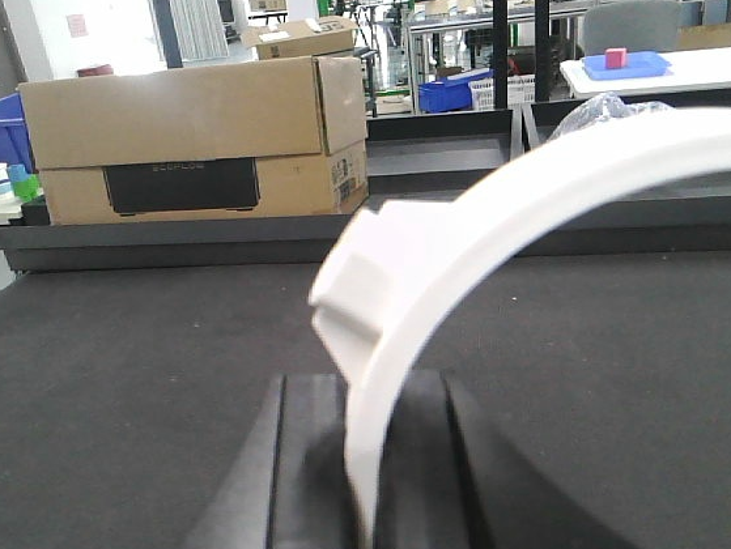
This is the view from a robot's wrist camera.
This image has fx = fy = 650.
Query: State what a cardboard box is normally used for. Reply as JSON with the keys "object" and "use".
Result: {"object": "cardboard box", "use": "packing, storing and shipping goods"}
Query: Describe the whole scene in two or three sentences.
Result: A dark, flat work surface with a raised edge fills most of the view, and a large white curved piece arcs across the foreground from the bottom centre to the right. Cardboard boxes sit at the far left edge of the surface. Behind it is a cluttered indoor workspace with tables, plastic containers and a grey chair.
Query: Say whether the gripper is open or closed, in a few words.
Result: Can't tell from this view.
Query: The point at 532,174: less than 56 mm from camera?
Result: No.
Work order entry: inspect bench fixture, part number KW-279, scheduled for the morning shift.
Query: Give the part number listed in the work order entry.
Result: The part number is KW-279.
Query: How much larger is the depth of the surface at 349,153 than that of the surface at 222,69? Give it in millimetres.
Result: 153 mm.
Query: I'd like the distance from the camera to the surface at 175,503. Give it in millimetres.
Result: 563 mm.
